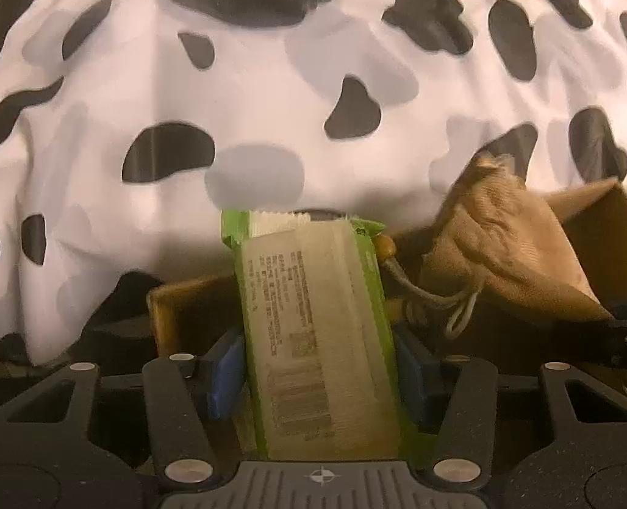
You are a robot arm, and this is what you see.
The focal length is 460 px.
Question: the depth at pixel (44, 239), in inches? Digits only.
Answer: 7.9

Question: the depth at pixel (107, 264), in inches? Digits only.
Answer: 8.7

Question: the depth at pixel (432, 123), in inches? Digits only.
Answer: 9.7

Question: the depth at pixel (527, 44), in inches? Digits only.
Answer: 10.6

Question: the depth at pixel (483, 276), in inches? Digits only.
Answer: 6.6

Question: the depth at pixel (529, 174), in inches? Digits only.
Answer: 10.5

